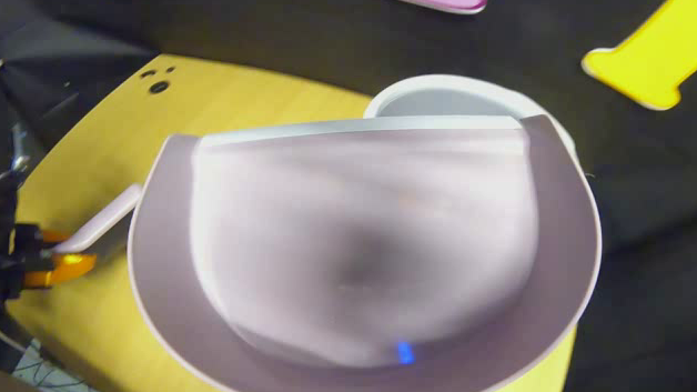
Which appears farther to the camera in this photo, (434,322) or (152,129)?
(152,129)

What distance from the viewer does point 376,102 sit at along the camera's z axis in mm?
383

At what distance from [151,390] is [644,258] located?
0.908 metres

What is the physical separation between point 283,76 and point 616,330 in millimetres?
953

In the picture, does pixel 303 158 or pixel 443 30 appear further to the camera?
pixel 443 30

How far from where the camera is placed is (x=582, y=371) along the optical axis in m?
0.464

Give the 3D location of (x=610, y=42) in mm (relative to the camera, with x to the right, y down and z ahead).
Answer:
(349, -254, 345)

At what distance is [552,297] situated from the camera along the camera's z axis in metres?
0.122

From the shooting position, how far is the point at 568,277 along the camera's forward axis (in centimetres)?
12.0

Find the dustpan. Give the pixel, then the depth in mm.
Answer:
(363,260), 168 mm

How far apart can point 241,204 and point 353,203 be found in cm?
6.1

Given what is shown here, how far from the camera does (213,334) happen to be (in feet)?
0.462

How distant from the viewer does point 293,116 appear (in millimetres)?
732

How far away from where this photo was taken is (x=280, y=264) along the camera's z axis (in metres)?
0.172

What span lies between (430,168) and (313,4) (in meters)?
0.515

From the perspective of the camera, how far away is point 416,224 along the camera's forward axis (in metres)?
0.170

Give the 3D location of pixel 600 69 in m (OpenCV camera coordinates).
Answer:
(0.364, -0.227, 0.397)

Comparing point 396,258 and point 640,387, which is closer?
point 396,258
